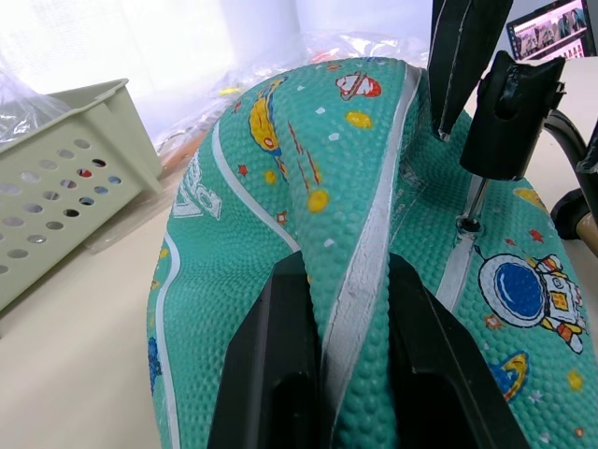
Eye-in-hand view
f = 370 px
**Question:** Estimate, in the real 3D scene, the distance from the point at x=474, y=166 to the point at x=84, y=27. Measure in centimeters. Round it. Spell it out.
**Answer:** Sixty-five centimetres

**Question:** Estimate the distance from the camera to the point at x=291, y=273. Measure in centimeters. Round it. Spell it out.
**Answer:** Seven centimetres

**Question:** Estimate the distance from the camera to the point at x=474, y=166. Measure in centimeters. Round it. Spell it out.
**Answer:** Eleven centimetres

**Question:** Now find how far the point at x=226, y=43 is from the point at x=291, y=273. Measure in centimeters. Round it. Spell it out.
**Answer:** Eighty centimetres

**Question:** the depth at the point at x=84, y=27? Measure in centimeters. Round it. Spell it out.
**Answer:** Fifty-six centimetres

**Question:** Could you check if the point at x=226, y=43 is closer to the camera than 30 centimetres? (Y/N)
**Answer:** N

